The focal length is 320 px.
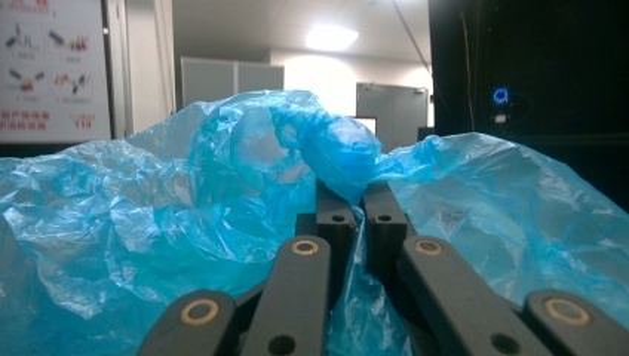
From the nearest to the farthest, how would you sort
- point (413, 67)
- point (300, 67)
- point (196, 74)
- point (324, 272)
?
point (324, 272) → point (196, 74) → point (300, 67) → point (413, 67)

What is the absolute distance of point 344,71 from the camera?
4.550 meters

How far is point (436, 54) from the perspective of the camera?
1426 mm

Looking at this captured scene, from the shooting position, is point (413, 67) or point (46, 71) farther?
point (413, 67)

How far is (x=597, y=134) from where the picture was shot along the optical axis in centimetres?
112.5

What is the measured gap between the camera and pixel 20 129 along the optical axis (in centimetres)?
114.4

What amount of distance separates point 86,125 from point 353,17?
3290mm

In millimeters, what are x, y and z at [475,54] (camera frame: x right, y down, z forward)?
(729, -556, 1439)

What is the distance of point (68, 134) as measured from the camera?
47.22 inches

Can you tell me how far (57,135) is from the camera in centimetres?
118.6

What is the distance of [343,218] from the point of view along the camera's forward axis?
0.089m

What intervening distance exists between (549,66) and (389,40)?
341.7 cm

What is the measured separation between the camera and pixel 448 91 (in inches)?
57.17

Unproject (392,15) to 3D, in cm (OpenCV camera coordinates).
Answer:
(91.6, -188.5, 372.1)

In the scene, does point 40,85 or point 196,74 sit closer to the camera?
point 40,85

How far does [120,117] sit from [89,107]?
0.354 ft

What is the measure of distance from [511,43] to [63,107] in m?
1.828

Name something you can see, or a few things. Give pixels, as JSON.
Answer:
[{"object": "blue plastic bag", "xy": [223, 206]}]
